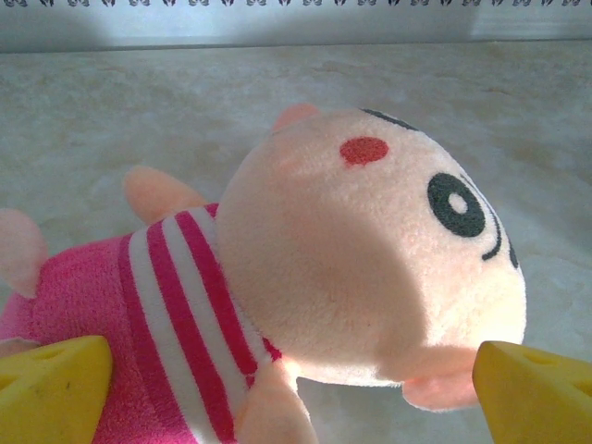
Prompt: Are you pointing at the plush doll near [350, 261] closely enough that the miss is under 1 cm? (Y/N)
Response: N.

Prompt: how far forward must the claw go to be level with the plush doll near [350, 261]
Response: I'd say 0.017 m.

